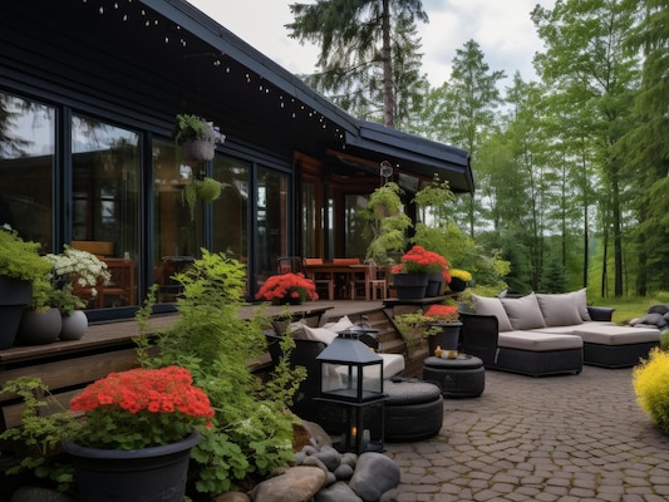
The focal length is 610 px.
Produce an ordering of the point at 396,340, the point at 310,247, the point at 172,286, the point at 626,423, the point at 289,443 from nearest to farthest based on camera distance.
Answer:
the point at 289,443
the point at 626,423
the point at 172,286
the point at 396,340
the point at 310,247

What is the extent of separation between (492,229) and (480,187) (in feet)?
5.68

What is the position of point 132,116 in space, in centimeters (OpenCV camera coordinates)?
(-203, -136, 620)

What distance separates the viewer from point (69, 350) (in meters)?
3.50

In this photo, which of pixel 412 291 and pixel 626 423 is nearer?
pixel 626 423

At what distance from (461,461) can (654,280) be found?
17.8 metres

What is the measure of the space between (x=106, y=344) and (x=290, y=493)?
4.94 feet

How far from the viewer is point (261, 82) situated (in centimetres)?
672

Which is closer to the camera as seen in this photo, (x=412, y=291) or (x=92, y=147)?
(x=92, y=147)

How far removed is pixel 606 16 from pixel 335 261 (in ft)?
47.8

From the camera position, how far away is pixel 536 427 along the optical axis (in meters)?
4.97

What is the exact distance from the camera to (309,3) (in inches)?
637

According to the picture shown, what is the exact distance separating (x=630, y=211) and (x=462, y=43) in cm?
911

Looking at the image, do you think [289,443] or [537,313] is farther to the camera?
[537,313]

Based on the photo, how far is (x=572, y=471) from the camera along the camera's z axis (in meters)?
3.89

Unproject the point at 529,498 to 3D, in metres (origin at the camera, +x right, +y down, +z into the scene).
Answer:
(1.12, 1.42, 3.44)

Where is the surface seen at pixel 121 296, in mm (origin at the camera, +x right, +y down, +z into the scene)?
(-2084, 449, 6010)

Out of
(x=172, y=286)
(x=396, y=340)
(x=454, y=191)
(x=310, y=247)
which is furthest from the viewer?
(x=454, y=191)

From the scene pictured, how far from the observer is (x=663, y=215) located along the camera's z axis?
51.1 feet

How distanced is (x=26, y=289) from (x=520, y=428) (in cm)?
379

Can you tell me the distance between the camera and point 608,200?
2033 centimetres

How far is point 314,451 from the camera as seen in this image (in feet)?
12.6

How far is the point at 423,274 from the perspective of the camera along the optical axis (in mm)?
8711
